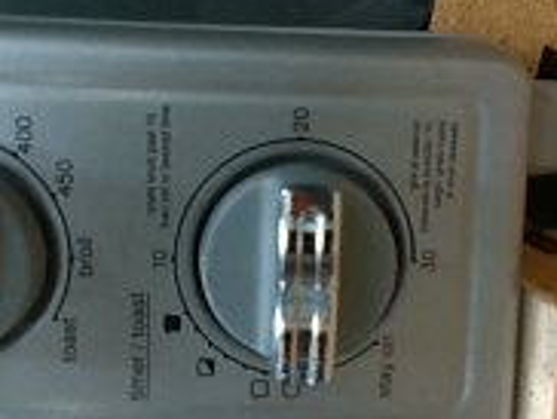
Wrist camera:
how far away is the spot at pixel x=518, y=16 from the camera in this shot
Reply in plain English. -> The camera depth at the spot at pixel x=518, y=16 is 341 mm.
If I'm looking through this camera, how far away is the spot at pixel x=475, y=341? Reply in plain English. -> The picture puts the spot at pixel x=475, y=341 at a depth of 175 mm.
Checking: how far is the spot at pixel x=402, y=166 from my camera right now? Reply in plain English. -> The depth of the spot at pixel x=402, y=166 is 166 mm.
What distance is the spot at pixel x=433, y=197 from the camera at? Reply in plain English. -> The spot at pixel x=433, y=197 is at a depth of 168 mm.
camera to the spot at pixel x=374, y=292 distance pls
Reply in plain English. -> In this image, the depth of the spot at pixel x=374, y=292 is roughly 164 mm.
